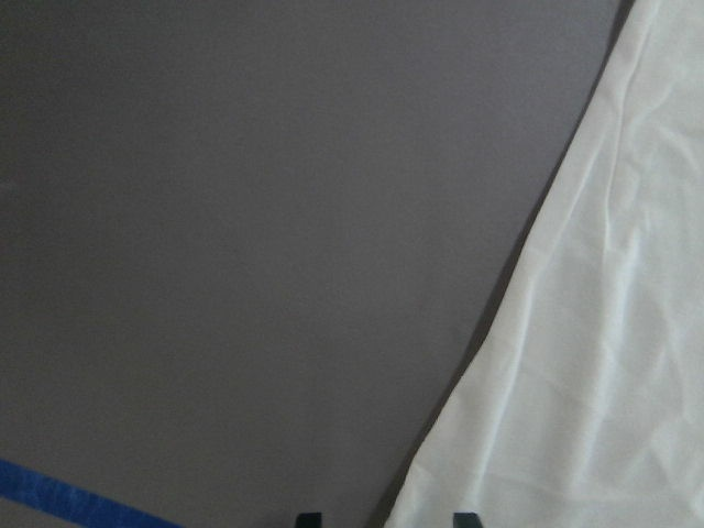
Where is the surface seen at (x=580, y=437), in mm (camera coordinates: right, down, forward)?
(76, 57, 170)

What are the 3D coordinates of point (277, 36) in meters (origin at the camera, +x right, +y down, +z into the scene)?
(-0.023, -0.071, 0.159)

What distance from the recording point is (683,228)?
6.95 inches

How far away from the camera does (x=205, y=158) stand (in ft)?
0.508

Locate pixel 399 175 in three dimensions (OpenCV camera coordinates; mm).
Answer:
(15, -29, 163)

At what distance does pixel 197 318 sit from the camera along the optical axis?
0.154 metres

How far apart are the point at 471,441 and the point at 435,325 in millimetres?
39

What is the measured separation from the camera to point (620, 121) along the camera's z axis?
17.4cm

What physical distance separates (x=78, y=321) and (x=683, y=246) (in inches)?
7.78

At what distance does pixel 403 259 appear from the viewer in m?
0.163

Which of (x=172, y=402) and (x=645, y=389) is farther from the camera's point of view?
(x=645, y=389)

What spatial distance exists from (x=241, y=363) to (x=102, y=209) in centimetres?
6.1

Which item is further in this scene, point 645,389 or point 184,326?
point 645,389

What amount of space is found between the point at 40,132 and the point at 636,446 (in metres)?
0.213

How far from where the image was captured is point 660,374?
175mm

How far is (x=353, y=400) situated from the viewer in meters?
0.160

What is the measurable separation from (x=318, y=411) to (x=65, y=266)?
8.6 centimetres

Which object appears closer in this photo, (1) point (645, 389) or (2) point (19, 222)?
(2) point (19, 222)

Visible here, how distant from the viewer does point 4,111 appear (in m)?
0.147

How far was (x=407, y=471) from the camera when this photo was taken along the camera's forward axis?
6.40 inches

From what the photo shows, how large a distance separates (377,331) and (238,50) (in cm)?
9.7
